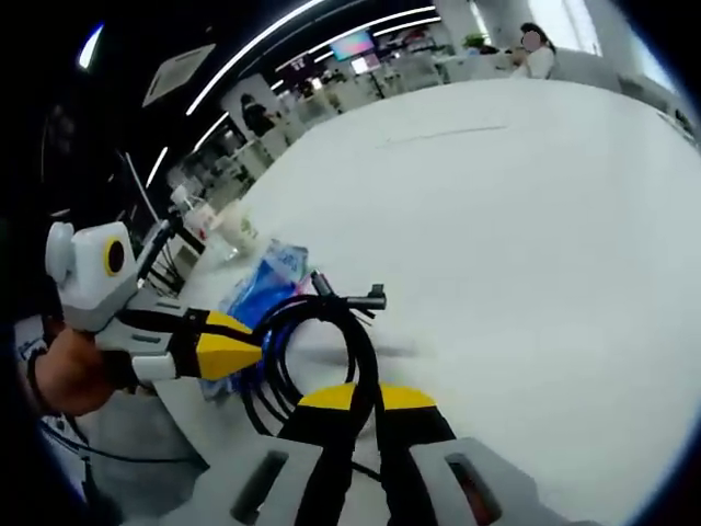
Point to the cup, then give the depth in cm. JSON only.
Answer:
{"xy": [236, 225], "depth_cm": 33.4}

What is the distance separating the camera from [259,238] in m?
0.399

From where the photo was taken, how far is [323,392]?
8.9 centimetres

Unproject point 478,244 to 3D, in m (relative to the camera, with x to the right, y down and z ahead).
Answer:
(0.106, -0.025, 0.189)

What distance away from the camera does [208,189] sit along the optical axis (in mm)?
3999

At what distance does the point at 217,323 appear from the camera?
0.483 ft

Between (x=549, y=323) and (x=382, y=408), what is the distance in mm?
133

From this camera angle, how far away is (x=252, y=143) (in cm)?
308.9

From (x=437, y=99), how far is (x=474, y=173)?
1.640 feet

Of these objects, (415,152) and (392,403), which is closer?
(392,403)

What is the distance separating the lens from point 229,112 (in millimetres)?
3378

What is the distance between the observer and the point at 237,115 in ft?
11.448

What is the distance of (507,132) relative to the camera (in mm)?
281

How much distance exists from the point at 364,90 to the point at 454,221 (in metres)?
3.942

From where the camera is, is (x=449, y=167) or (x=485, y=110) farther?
(x=485, y=110)

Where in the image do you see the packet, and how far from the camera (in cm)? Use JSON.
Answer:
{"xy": [263, 273], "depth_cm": 23.4}

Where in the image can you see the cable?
(355, 328)

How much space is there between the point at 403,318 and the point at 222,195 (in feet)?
16.130

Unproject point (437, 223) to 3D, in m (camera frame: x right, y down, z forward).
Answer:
(0.079, -0.052, 0.227)
